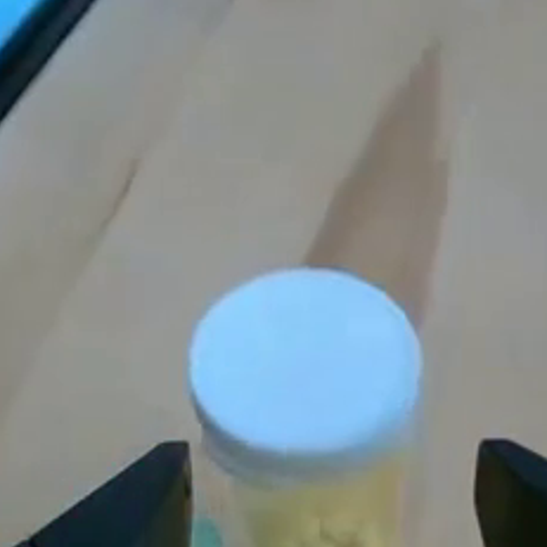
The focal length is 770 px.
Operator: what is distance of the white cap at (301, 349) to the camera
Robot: roughly 8.9 cm
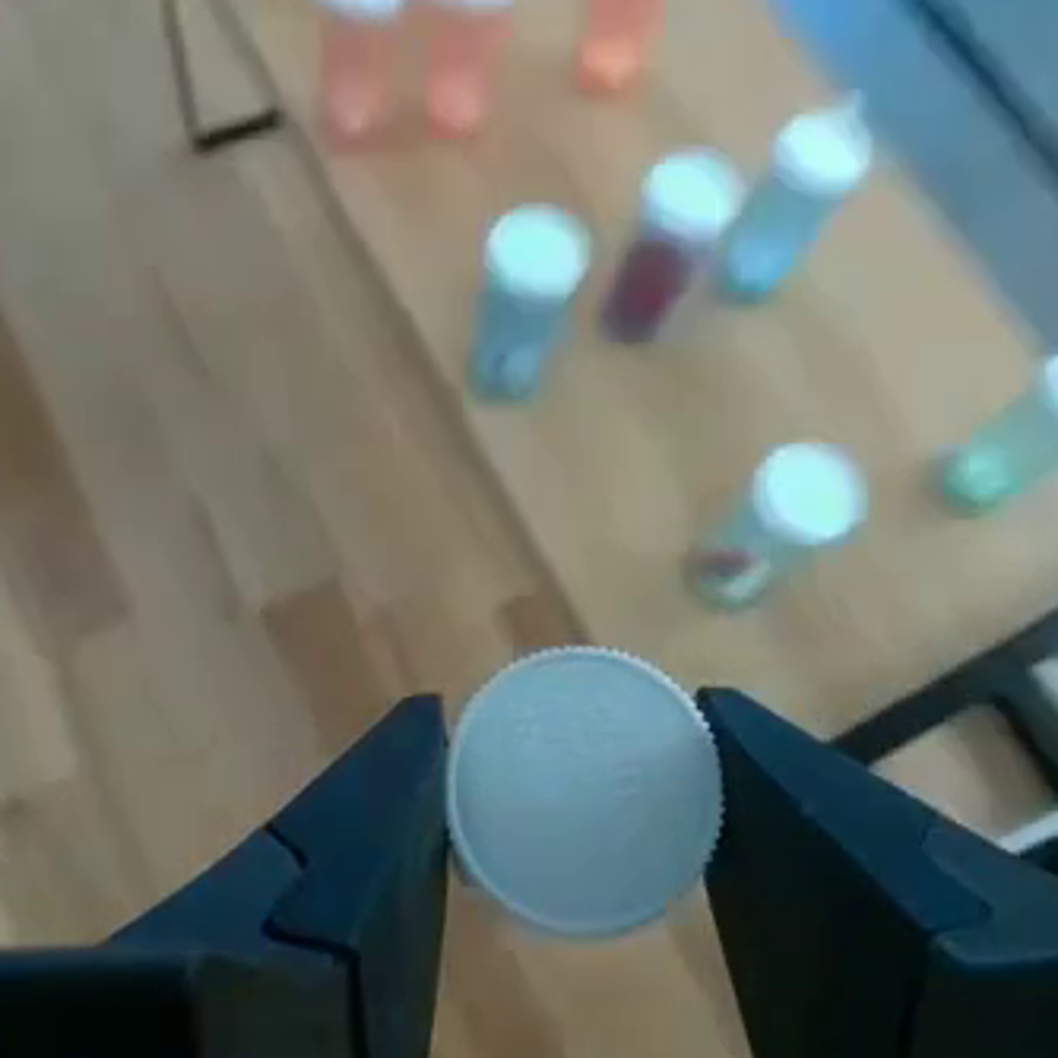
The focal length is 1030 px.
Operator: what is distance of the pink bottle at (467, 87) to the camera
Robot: roughly 33.6 cm
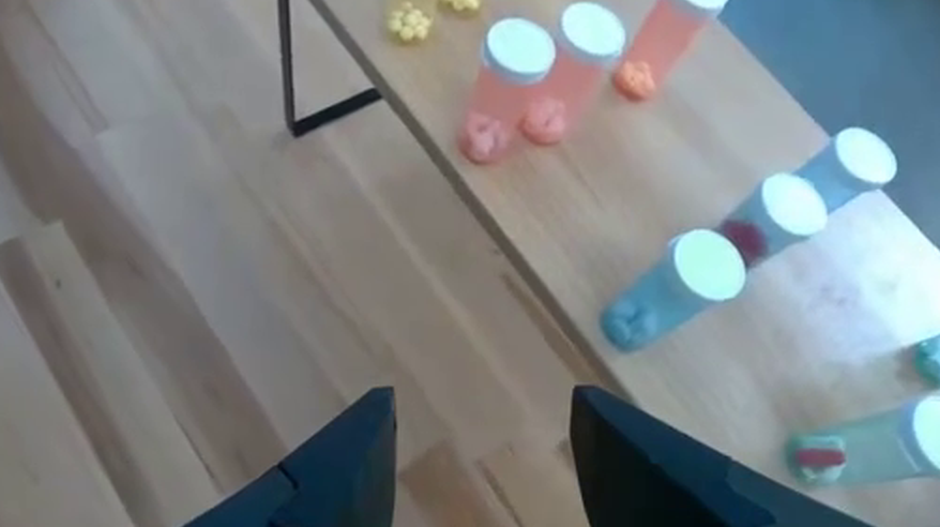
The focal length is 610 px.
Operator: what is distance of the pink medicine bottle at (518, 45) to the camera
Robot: roughly 22.3 cm
